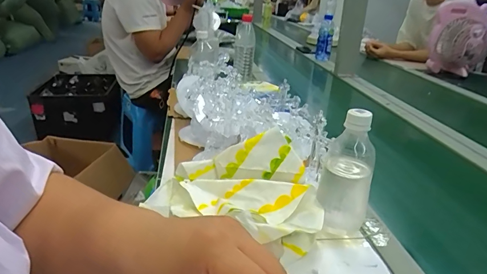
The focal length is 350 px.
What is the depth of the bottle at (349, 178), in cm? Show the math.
Endpoints: (358, 108), (335, 234)
True size ~ 17.1 cm
Size in pixels = sqrt((358 - 335)**2 + (234 - 108)**2) = 128 px
Distance from the camera = focal length * true size / size in pixels = 350 * 17.1 / 128 = 46.8 cm
